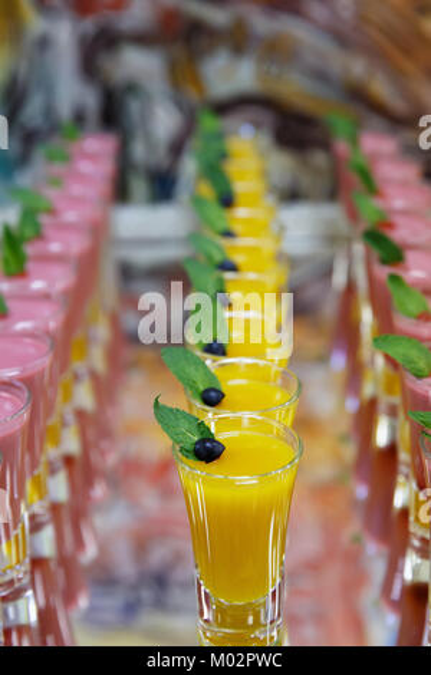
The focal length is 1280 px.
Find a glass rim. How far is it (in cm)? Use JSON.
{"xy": [246, 476], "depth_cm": 53.3}
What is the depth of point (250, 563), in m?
0.55
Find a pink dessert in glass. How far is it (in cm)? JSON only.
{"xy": [394, 170], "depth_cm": 117.9}
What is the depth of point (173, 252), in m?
1.57
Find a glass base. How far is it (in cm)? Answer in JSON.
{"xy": [242, 619], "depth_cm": 56.9}
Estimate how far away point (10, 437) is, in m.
0.56
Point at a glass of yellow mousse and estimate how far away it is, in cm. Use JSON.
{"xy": [240, 529], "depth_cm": 54.8}
